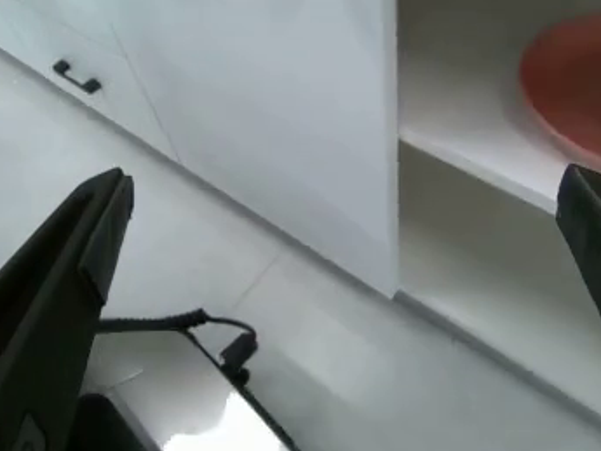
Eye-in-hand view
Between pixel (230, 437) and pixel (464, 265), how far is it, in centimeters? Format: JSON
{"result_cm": 32.3}
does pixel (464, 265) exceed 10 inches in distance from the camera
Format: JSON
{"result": true}
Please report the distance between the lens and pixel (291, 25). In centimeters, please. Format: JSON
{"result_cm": 40.4}
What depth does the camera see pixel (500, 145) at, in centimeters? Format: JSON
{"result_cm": 42.4}
